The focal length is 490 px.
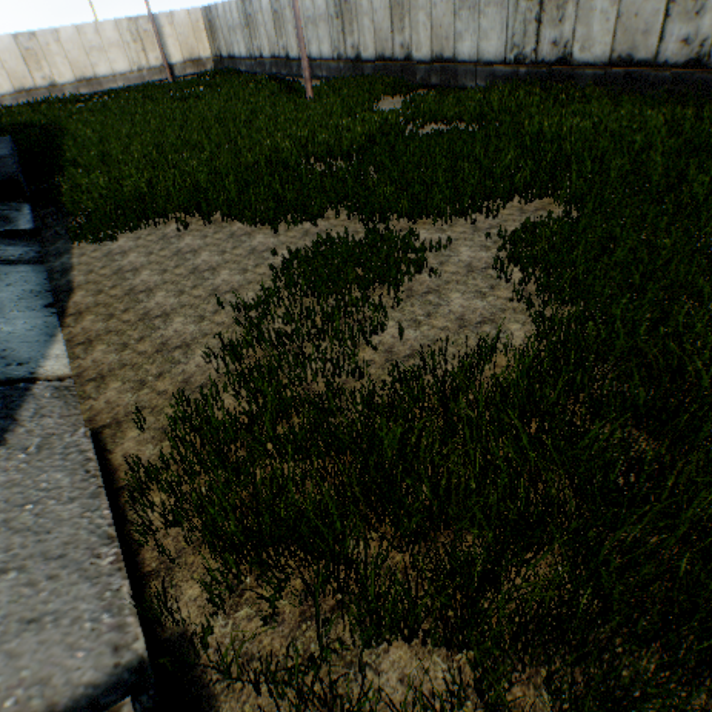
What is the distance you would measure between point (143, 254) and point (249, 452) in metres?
6.16

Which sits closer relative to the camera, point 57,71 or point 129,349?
point 129,349

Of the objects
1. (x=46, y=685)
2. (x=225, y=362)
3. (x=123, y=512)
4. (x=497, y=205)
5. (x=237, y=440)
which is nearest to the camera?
(x=46, y=685)

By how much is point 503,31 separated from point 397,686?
18.1 meters

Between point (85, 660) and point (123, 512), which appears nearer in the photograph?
point (85, 660)

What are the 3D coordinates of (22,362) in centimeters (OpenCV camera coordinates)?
(-395, 9, 585)

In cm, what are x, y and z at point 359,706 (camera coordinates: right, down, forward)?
(1, 171, 225)

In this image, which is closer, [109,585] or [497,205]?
[109,585]

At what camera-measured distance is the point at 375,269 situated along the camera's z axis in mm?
6880

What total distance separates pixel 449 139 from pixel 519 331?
802 centimetres

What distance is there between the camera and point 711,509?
114 inches

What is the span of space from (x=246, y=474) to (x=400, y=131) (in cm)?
1215

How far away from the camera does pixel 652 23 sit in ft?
40.2

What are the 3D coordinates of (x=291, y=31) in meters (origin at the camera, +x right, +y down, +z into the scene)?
(-3.30, -16.41, 26.68)

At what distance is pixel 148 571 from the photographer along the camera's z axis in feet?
11.2

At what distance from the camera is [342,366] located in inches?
198

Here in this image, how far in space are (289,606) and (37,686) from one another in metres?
1.42

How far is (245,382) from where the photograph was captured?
4938 millimetres

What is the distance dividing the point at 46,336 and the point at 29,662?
4.88 m

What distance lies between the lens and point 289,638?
2.90m

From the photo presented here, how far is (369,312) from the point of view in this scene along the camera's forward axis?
6.12m

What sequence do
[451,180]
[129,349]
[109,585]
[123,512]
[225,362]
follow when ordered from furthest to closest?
[451,180]
[129,349]
[225,362]
[123,512]
[109,585]

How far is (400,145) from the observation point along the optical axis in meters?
12.2
